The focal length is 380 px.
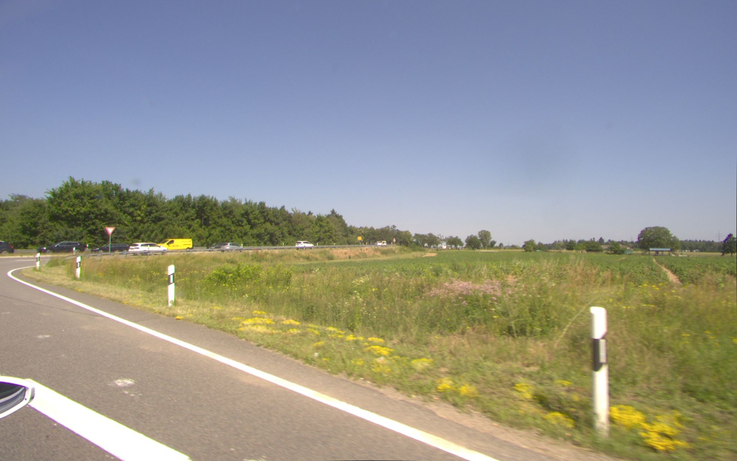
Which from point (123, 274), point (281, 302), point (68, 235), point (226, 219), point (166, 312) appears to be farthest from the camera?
point (226, 219)

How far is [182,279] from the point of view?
13.9 m

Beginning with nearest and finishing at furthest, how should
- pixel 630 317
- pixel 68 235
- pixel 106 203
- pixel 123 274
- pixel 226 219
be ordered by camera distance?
pixel 630 317 < pixel 123 274 < pixel 68 235 < pixel 106 203 < pixel 226 219

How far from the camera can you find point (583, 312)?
21.0ft

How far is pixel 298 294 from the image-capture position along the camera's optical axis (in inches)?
394

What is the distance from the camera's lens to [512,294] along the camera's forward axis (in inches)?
288

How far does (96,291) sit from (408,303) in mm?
9557

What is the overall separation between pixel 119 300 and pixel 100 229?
55770 millimetres

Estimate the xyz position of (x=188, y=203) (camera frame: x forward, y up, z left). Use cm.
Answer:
(6984, 600, 3348)

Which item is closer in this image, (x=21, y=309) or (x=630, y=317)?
(x=630, y=317)

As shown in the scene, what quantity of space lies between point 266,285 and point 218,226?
65.0m

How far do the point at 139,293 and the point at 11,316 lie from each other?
12.5ft

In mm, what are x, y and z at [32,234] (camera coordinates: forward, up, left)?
(51664, 373, 46194)

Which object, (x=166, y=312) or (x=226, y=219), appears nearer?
(x=166, y=312)

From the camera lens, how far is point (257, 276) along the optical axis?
14.8 m

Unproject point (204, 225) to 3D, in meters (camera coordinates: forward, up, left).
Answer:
(71.31, 2.23, 31.03)

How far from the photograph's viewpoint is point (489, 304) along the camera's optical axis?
790 cm

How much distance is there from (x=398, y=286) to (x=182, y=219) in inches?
2640

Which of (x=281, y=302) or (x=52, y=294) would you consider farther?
(x=52, y=294)

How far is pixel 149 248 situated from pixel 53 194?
19857 mm

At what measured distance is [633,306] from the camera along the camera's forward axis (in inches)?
255

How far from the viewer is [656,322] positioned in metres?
6.39

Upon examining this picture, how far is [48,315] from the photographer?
755cm
